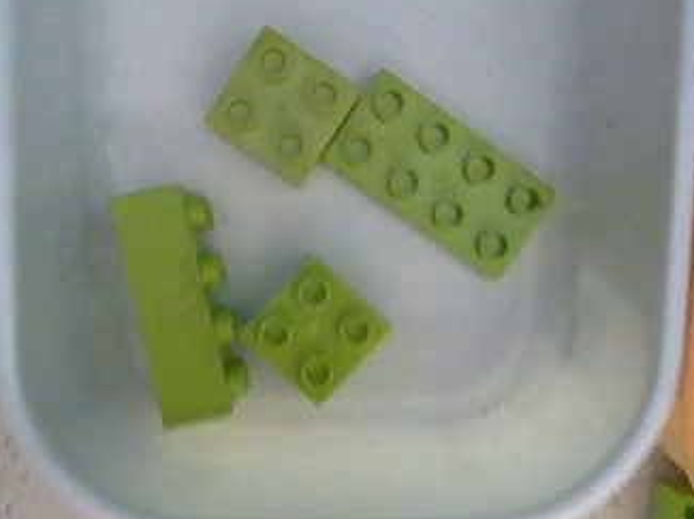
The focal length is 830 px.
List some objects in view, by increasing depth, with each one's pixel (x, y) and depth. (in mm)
- green toy brick: [188, 340]; 221 mm
- green toy brick: [280, 105]; 227 mm
- green toy brick: [317, 329]; 236 mm
- green toy brick: [413, 156]; 241 mm

